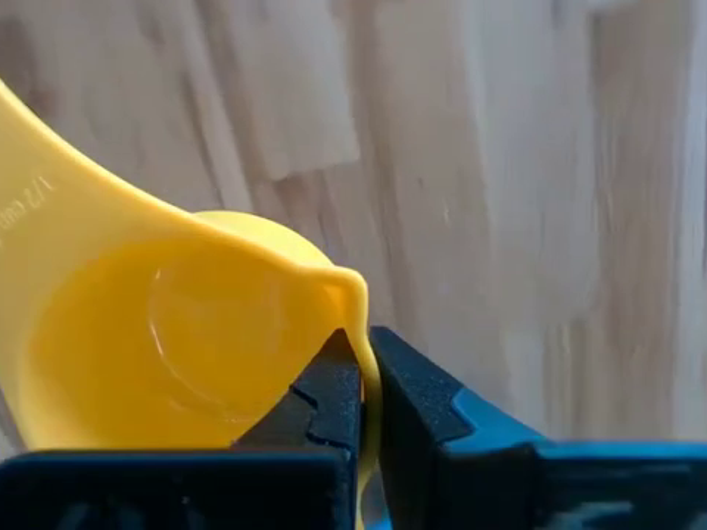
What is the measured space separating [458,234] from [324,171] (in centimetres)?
5.9

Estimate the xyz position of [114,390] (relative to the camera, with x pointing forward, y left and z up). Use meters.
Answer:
(0.111, 0.058, -0.030)

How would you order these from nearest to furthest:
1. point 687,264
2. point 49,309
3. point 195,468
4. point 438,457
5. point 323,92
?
point 195,468, point 438,457, point 49,309, point 323,92, point 687,264

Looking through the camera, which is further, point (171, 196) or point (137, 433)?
point (171, 196)

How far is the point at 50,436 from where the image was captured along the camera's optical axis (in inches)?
3.84

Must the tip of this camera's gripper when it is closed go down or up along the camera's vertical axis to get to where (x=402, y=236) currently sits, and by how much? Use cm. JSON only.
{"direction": "up", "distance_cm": 3.0}

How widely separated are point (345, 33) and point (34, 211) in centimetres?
12.1

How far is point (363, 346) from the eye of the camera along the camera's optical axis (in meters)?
0.092

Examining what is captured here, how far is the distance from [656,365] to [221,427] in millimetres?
201

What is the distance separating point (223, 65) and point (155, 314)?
0.304 feet

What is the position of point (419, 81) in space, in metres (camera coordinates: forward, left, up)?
(0.172, -0.023, 0.066)

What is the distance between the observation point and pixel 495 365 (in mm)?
215

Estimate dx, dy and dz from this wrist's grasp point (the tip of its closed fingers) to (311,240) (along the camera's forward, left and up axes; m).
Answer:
(0.076, 0.019, 0.028)

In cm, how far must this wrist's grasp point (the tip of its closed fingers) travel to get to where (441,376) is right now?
3.1

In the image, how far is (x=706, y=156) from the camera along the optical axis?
19.5 centimetres

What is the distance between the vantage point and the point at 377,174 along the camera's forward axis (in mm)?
181

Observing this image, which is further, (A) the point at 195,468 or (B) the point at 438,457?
(B) the point at 438,457

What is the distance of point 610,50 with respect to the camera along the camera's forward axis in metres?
0.178

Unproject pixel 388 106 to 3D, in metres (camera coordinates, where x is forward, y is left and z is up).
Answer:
(0.174, -0.012, 0.057)

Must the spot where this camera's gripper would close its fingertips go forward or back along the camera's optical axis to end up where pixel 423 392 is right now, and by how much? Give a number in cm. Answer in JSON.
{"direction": "back", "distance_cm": 3.6}

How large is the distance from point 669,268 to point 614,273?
0.024 metres

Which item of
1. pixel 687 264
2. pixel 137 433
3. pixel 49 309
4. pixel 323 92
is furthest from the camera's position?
pixel 687 264

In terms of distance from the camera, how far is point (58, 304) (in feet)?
0.299

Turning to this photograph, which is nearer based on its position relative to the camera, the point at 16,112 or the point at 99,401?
the point at 16,112

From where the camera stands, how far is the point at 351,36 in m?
0.164

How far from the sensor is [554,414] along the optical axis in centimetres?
22.8
